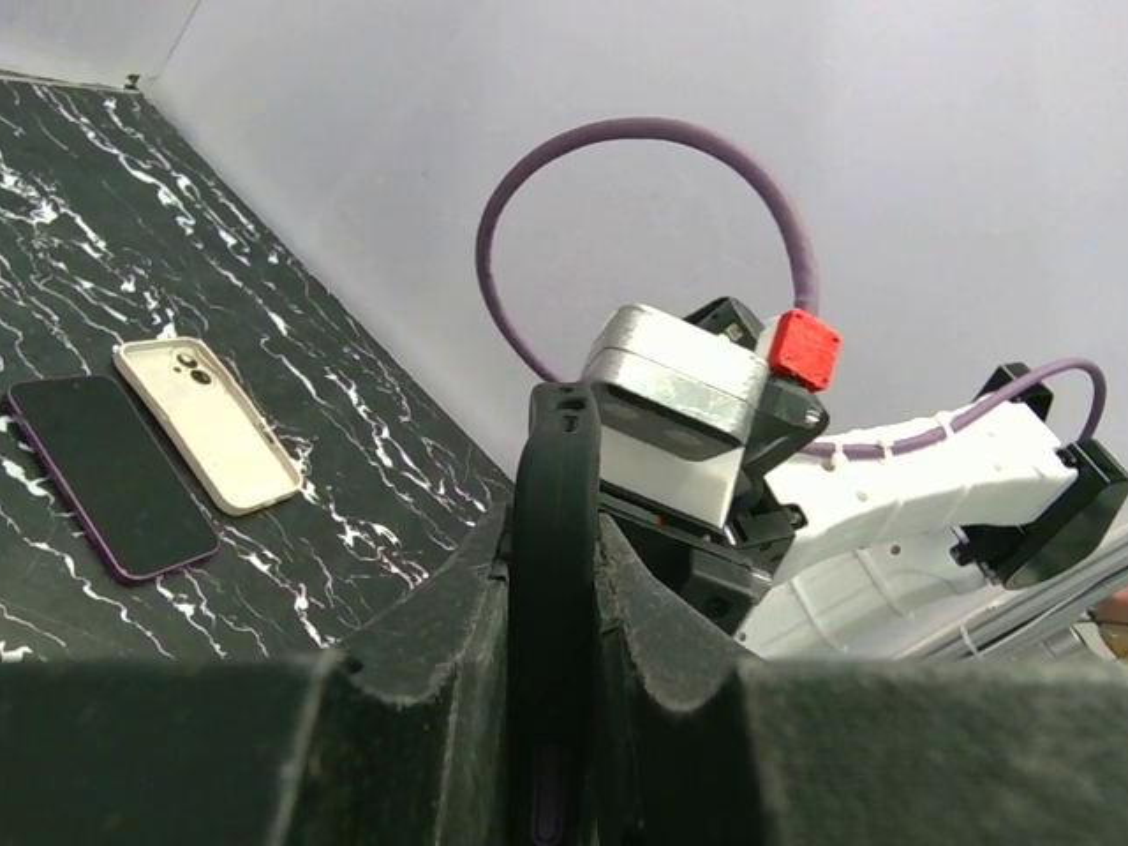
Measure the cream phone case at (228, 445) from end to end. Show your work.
Real size ≈ 15.3 cm
Endpoints: (151, 340), (270, 502)
Apparent size = √((270 − 151)² + (502 − 340)²) = 201 px
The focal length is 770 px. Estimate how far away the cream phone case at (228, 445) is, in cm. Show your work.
Distance from the camera = focal length × real size ÷ apparent size = 770 × 15.3 ÷ 201 = 58.6 cm
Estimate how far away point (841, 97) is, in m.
0.667
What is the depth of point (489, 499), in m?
0.769
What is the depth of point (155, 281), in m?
0.621
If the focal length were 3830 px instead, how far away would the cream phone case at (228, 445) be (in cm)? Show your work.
Distance from the camera = focal length × real size ÷ apparent size = 3830 × 15.3 ÷ 201 = 291.5 cm
